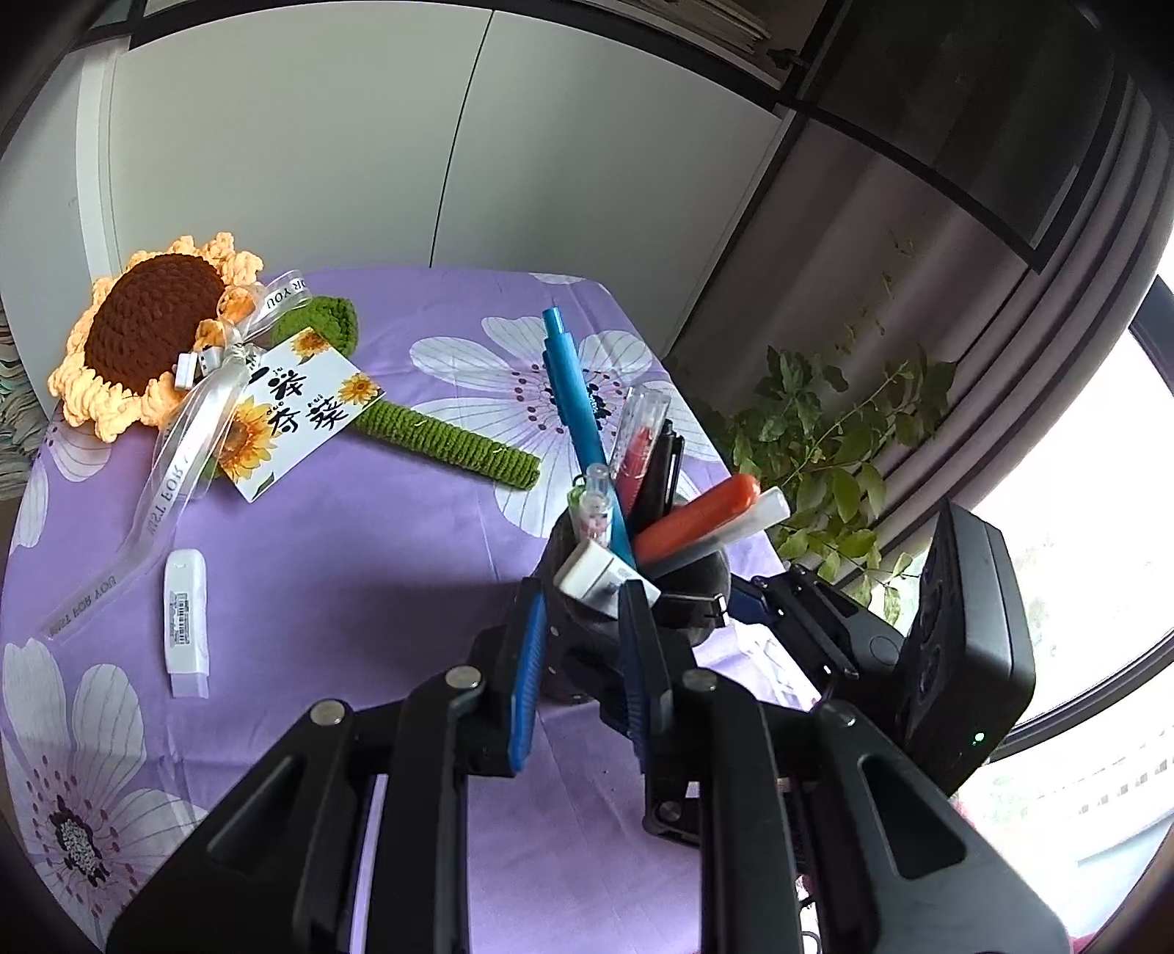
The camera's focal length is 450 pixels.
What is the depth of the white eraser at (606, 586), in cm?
13.9
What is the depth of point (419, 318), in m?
0.355
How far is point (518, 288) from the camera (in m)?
0.437
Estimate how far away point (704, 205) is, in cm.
68.0
